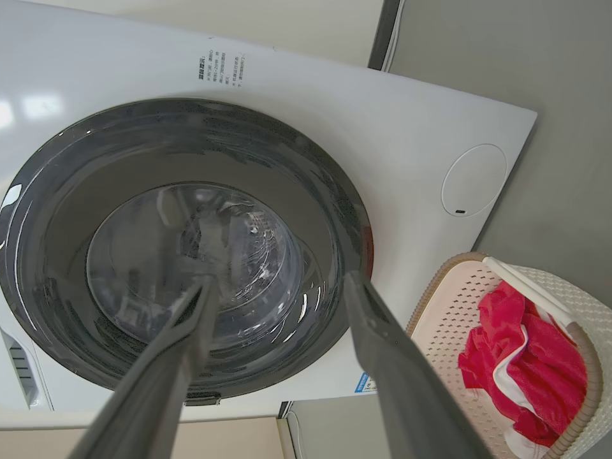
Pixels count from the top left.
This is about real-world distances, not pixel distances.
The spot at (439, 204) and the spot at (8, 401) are eighty-five centimetres apart.
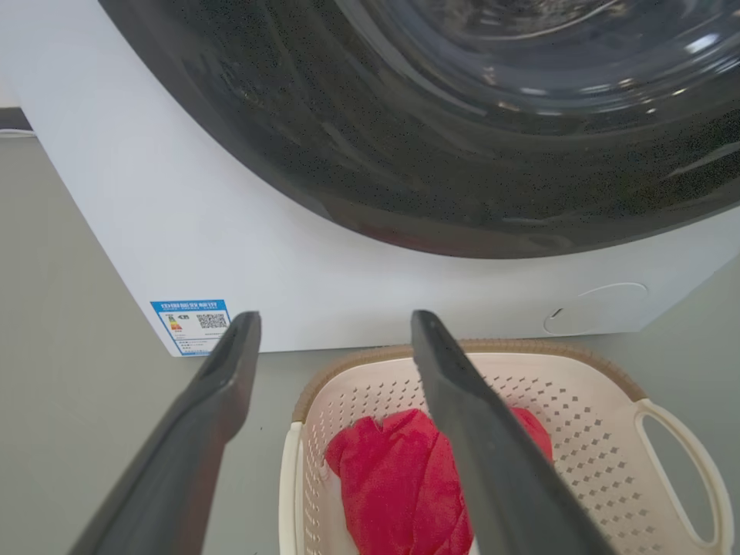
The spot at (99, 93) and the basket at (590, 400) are forty-five centimetres apart.
